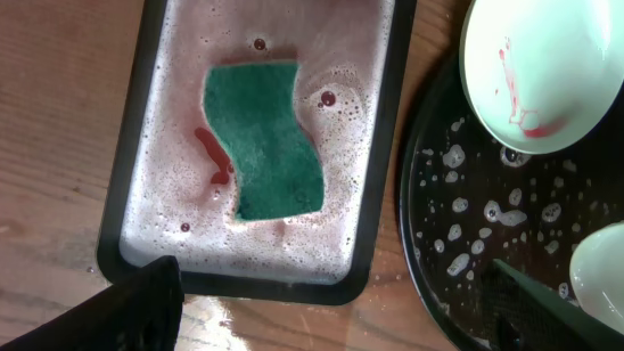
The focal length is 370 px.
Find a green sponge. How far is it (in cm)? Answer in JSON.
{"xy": [265, 140], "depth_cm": 26.8}
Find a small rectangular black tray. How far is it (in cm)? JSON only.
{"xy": [134, 214], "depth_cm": 26.6}
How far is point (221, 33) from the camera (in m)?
0.278
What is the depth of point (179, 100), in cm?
27.1
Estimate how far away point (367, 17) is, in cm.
30.7
